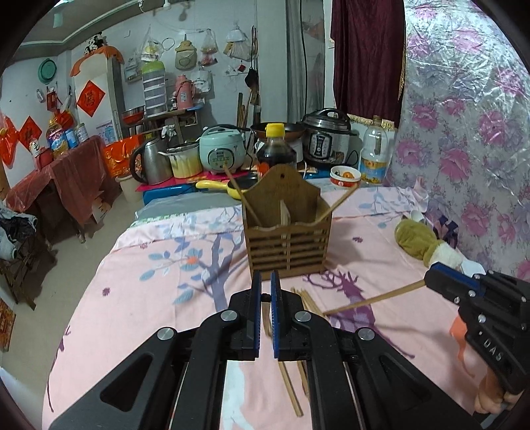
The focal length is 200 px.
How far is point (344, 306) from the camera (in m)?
0.305
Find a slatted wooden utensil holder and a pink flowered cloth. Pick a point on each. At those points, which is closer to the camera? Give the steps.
Slatted wooden utensil holder: pixel (290, 244), depth ~ 33.7 cm
Pink flowered cloth: pixel (175, 271), depth ~ 39.4 cm
Compare the depths: 33.7 < 39.4
Closer: slatted wooden utensil holder
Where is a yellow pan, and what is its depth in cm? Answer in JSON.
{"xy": [245, 182], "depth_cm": 71.9}
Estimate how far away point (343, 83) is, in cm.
82.6
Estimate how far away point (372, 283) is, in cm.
33.7
